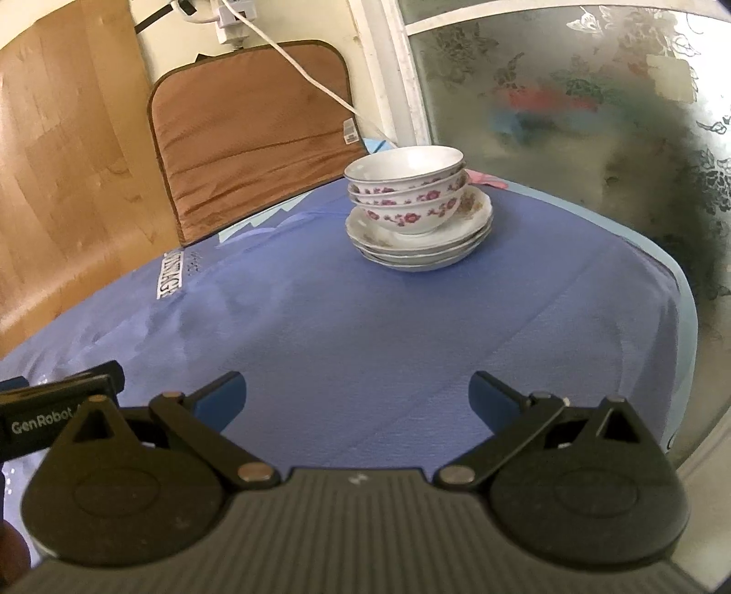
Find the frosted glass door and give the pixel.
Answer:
(594, 114)

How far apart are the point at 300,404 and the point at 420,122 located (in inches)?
24.06

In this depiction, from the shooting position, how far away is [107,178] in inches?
17.54

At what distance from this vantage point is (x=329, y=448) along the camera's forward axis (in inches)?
5.86

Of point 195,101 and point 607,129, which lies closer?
point 607,129

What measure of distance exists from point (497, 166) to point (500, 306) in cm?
43.5

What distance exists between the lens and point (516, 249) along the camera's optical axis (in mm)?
237

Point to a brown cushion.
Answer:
(256, 133)

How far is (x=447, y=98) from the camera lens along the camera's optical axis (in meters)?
0.531

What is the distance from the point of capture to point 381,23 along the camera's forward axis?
508 mm

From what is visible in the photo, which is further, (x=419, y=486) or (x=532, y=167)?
(x=532, y=167)

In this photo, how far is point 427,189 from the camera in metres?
0.206

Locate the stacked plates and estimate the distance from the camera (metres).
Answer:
[421, 249], 0.219 metres

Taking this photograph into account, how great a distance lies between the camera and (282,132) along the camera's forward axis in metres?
0.546

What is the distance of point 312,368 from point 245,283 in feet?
0.437

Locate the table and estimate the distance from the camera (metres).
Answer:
[411,343], 0.192 metres

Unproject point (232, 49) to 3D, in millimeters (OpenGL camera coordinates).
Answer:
(-213, 421, -452)

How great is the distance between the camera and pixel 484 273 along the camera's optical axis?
8.85 inches

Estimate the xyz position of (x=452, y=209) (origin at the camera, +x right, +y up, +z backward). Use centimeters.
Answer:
(6.7, 5.7, -22.3)

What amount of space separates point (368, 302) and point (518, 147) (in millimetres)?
417

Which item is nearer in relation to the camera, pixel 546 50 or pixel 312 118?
pixel 546 50
